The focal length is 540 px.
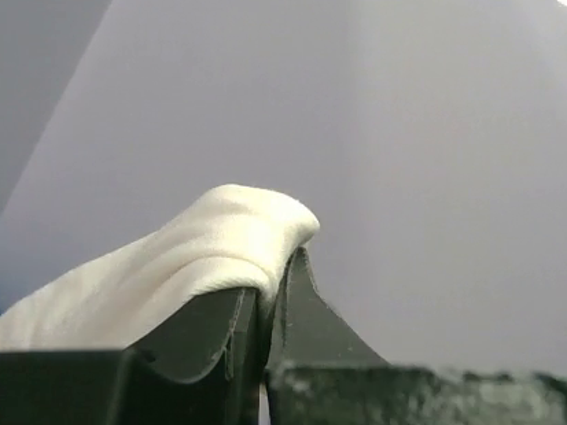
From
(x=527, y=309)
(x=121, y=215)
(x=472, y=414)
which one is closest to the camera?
(x=472, y=414)

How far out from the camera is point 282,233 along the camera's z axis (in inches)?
5.07

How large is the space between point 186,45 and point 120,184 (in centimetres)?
23.2

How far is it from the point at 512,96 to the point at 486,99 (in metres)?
0.035

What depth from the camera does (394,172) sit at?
0.774 meters

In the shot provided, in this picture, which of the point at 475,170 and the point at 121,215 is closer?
the point at 475,170

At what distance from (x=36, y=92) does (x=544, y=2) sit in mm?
718

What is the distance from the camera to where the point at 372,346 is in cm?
81.4

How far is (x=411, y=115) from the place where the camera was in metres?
0.760

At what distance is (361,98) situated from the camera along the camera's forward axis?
764mm

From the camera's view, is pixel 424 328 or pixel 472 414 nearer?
pixel 472 414

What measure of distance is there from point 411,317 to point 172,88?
19.28 inches

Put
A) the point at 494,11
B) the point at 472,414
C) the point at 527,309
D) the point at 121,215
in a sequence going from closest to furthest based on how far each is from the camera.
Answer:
the point at 472,414 → the point at 494,11 → the point at 527,309 → the point at 121,215

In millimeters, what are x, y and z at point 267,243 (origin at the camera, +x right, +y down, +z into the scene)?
(-4, 7, 124)

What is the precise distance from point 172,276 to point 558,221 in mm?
756

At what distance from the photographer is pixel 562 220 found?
29.71 inches

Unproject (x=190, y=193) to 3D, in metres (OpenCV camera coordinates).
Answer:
(-0.140, -0.029, 0.816)

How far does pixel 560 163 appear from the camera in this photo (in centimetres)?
74.4

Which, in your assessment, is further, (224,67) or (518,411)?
(224,67)

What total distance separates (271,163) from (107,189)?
0.258 meters

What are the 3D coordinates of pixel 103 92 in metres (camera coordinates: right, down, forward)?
(-0.272, -0.182, 0.811)

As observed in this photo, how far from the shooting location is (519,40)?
72.8 centimetres

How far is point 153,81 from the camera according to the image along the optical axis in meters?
0.799
